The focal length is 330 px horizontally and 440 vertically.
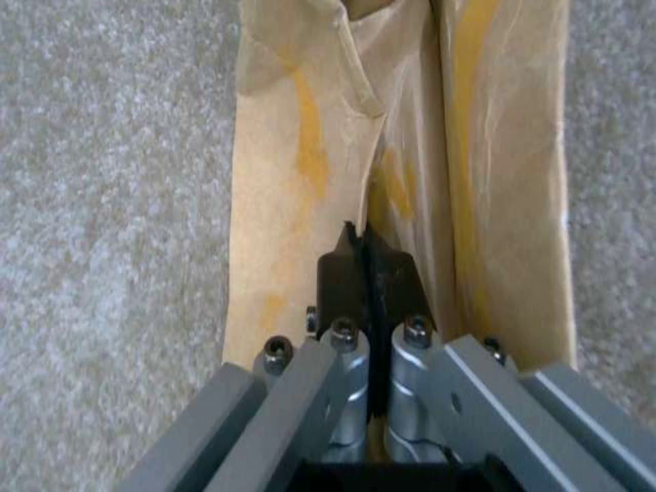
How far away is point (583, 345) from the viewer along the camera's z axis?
12.3 cm

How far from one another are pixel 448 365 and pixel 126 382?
14.6 centimetres

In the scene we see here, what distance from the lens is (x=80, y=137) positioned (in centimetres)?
17.5

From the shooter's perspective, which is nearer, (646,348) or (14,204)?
(646,348)

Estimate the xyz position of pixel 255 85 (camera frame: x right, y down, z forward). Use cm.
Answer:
(-3.5, -5.8, 15.8)

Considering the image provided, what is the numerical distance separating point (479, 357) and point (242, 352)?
0.10 meters

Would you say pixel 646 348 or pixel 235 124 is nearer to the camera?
pixel 646 348

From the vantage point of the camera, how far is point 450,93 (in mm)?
129

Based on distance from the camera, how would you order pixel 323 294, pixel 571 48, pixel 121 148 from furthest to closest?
pixel 121 148, pixel 571 48, pixel 323 294

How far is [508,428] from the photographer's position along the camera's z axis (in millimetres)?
62

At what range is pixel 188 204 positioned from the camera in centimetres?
15.9

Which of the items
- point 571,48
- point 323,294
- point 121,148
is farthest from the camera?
point 121,148

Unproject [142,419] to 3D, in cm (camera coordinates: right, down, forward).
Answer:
(-8.5, 5.9, 15.0)

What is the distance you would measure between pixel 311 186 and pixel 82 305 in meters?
0.12

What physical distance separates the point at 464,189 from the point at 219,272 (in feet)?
0.35

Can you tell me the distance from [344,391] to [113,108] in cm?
16.9

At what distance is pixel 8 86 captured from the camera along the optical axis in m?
0.19

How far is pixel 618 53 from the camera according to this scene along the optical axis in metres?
0.13

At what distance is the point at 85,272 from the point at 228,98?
9.7cm

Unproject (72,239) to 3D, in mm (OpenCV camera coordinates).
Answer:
(-131, -3, 168)

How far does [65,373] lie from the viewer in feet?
0.52

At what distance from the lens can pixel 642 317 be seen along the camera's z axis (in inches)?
4.72

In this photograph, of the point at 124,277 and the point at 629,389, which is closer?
the point at 629,389
